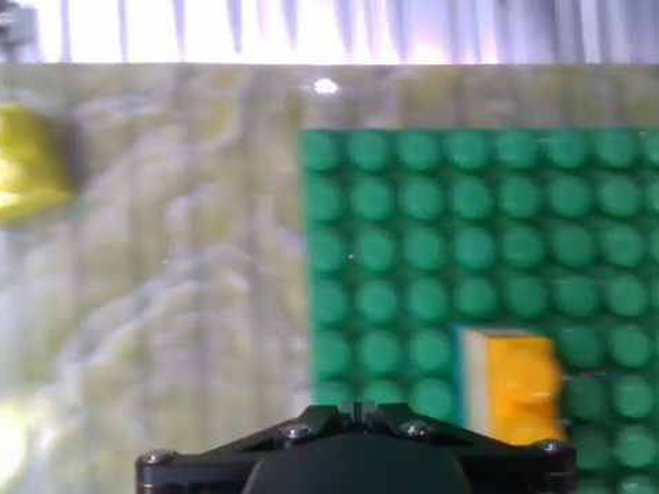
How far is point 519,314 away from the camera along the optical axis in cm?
38.4

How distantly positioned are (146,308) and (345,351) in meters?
0.15

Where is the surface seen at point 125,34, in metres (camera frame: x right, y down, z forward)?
(-0.145, -0.151, 0.453)

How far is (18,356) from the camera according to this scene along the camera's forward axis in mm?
444

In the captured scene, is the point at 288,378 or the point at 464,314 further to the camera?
the point at 288,378

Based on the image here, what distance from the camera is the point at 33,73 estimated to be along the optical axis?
1.474ft

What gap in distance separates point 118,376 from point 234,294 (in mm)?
97

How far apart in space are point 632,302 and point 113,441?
35.9 centimetres

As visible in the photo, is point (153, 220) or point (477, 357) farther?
point (153, 220)

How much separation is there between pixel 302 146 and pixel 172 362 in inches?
7.11

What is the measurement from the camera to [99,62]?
0.45 metres

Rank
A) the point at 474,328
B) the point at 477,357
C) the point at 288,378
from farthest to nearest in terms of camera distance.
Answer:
the point at 288,378, the point at 474,328, the point at 477,357

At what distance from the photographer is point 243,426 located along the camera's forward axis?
1.452 feet

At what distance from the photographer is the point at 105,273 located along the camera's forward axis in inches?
17.54

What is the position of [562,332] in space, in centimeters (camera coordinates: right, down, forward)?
(14.8, 5.4, 38.6)

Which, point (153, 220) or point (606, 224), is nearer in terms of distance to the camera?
point (606, 224)

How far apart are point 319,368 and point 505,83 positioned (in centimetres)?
24.8

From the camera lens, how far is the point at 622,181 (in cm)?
38.3

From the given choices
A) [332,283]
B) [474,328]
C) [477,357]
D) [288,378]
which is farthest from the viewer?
[288,378]

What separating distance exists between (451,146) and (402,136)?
31mm

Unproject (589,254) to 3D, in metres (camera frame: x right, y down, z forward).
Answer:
(0.165, 0.005, 0.384)

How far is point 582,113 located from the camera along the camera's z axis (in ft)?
1.48

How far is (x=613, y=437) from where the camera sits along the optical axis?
1.266ft
